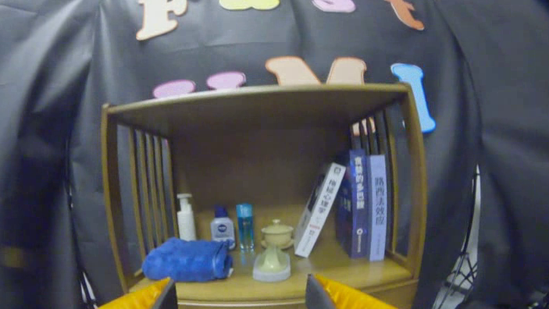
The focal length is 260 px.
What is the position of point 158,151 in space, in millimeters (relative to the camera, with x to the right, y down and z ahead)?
(-298, -14, 618)

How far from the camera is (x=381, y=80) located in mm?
827

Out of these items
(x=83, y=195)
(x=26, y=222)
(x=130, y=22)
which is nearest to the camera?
(x=26, y=222)

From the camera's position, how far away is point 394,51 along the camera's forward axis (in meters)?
0.848

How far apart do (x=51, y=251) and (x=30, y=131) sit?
1.437 feet

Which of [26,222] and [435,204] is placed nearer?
[26,222]

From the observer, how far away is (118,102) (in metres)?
0.734

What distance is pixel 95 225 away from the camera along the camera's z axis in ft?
2.064

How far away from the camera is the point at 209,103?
42.3cm

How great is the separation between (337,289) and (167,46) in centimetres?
94.3

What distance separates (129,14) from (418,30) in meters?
1.225

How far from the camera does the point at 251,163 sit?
2.391ft

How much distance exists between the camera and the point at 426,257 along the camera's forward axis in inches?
30.64

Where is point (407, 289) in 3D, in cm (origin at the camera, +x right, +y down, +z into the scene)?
(25.5, 26.8, 35.7)

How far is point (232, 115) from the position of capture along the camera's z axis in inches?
21.02

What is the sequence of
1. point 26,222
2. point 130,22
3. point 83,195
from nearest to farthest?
point 26,222, point 83,195, point 130,22

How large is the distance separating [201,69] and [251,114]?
14.98 inches

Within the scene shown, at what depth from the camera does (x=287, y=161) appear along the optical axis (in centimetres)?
73.4

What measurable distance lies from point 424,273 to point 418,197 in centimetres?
68.2

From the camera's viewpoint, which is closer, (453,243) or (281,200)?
(281,200)

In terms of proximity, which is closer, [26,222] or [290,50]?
[26,222]

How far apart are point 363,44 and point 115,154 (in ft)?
2.961

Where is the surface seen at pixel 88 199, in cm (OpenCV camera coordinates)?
(-57.8, 14.6, 63.5)
